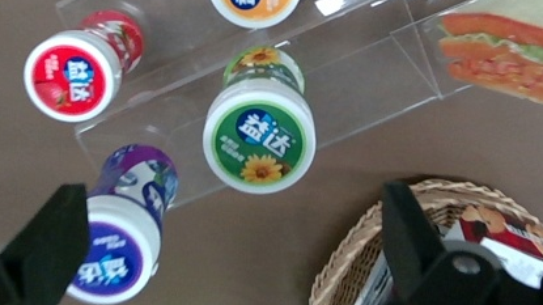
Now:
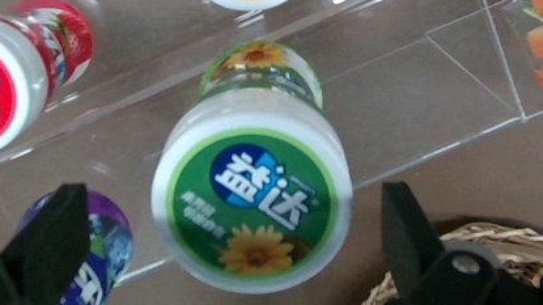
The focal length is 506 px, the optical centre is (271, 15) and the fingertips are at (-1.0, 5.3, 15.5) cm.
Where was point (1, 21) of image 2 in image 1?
[91, 33]
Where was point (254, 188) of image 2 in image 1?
[260, 133]
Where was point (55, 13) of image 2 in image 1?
[119, 24]
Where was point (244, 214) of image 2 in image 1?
[254, 148]
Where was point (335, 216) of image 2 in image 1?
[305, 150]
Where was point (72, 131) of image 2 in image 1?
[134, 107]
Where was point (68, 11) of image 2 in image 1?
[126, 21]
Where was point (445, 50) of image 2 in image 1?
[386, 52]
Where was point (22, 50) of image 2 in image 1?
[108, 52]
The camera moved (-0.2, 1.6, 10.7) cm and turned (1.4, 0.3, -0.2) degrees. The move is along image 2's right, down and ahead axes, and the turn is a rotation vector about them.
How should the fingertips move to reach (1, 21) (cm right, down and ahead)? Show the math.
Match in image 1: (91, 33)
Lens distortion: small
Corrected for the turn = (91, 33) rotated by (-1.4, -0.3, 0.2) degrees = (88, 45)
Shift in x = 88 − 1 = 87 px
Pixels from centre = 88 − 271 = -183 px
Depth = (focal length × move right − pixels from centre × move ahead) ÷ shift = (506 × (-0.2) − (-183) × 10.7) ÷ 87 = (-101.2 − (-1958.1)) ÷ 87 = 1856.9 ÷ 87 = 21.3 cm
Right of the camera = (x − centre x) × depth ÷ focal length = (1 − 271) × 21.3 ÷ 506 = -11.4 cm
Down from the camera = (y − centre y) × depth ÷ focal length = (21 − 15) × 21.3 ÷ 506 = 0.3 cm
Offset = (right, down, depth) − fingertips = (-11.4, 0.3, 21.3) − (-1.0, 5.3, 15.5) = (-10.4, -5.0, 5.8) cm
If I closed now, would that point be between the fingertips? no
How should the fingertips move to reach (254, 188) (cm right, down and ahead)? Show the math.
Match in image 1: (260, 133)
Lens distortion: small
Corrected for the turn = (260, 133) rotated by (-1.4, -0.3, 0.2) degrees = (257, 146)
Shift in y = 146 − 188 = -42 px
Pixels from centre = 146 − 15 = 131 px
Depth = (focal length × move down − pixels from centre × move ahead) ÷ shift = (506 × 1.6 − 131 × 10.7) ÷ (-42) = (809.6 − 1401.7) ÷ (-42) = -592.1 ÷ (-42) = 14.1 cm
Right of the camera = (x − centre x) × depth ÷ focal length = (254 − 271) × 14.1 ÷ 506 = -0.5 cm
Down from the camera = (y − centre y) × depth ÷ focal length = (188 − 15) × 14.1 ÷ 506 = 4.8 cm
Offset = (right, down, depth) − fingertips = (-0.5, 4.8, 14.1) − (-1.0, 5.3, 15.5) = (0.5, -0.5, -1.4) cm
If I closed now, would that point be between the fingertips? yes
